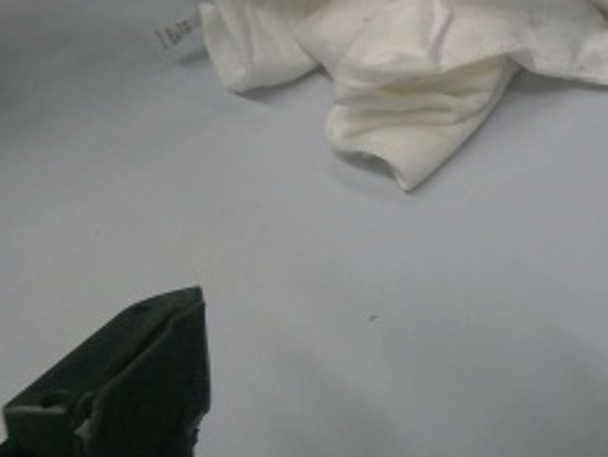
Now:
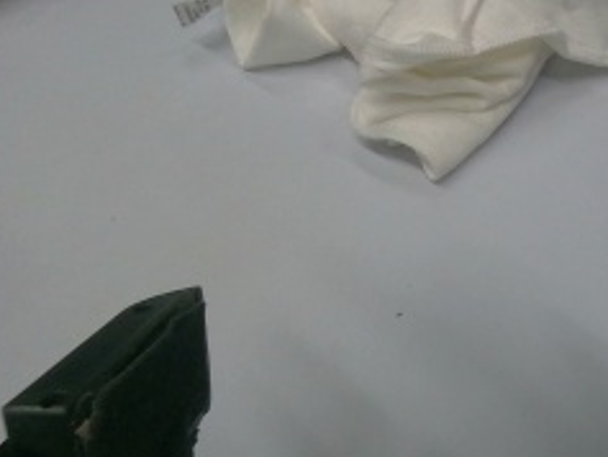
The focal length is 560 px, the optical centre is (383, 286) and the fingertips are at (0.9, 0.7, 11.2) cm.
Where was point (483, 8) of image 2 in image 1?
[451, 29]
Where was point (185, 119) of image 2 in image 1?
[168, 136]
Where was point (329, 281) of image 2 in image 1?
[309, 287]
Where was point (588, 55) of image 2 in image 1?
[555, 68]
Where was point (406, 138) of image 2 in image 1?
[380, 151]
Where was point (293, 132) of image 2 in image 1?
[272, 147]
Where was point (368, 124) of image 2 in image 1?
[342, 138]
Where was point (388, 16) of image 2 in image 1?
[360, 37]
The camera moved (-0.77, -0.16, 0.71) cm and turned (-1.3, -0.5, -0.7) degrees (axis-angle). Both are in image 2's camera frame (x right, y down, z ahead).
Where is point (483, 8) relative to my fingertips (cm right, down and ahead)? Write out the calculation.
Same point in image 1: (451, 29)
Lens distortion: small
Corrected for the turn = (451, 29) rotated by (1.3, 0.5, 0.7) degrees = (460, 14)
Disparity in x = 460 − 483 = -23 px
Pixels from centre = 460 − 383 = 77 px
Depth = (focal length × move right − pixels from centre × move ahead) ÷ disparity = (560 × (-0.77) − 77 × 0.71) ÷ (-23) = (-431.2 − 54.67) ÷ (-23) = -485.87 ÷ (-23) = 21.1 cm
Right of the camera = (x − centre x) × depth ÷ focal length = (483 − 383) × 21.1 ÷ 560 = 3.8 cm
Down from the camera = (y − centre y) × depth ÷ focal length = (8 − 286) × 21.1 ÷ 560 = -10.5 cm
From the fingertips = (right, down, depth) − fingertips = (3.8, -10.5, 21.1) − (0.9, 0.7, 11.2) = (2.9, -11.2, 9.9) cm
If I closed now, would that point be between the fingertips? no
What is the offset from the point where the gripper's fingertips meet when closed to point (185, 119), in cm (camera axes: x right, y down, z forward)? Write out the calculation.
Same point in image 1: (168, 136)
Lens distortion: small
Corrected for the turn = (168, 136) rotated by (1.3, 0.5, 0.7) degrees = (174, 120)
Disparity in x = 174 − 185 = -11 px
Pixels from centre = 174 − 383 = -209 px
Depth = (focal length × move right − pixels from centre × move ahead) ÷ disparity = (560 × (-0.77) − (-209) × 0.71) ÷ (-11) = (-431.2 − (-148.39)) ÷ (-11) = -282.81 ÷ (-11) = 25.7 cm
Right of the camera = (x − centre x) × depth ÷ focal length = (185 − 383) × 25.7 ÷ 560 = -9.1 cm
Down from the camera = (y − centre y) × depth ÷ focal length = (119 − 286) × 25.7 ÷ 560 = -7.7 cm
From the fingertips = (right, down, depth) − fingertips = (-9.1, -7.7, 25.7) − (0.9, 0.7, 11.2) = (-10.0, -8.4, 14.5) cm
If I closed now, would that point be between the fingertips? no
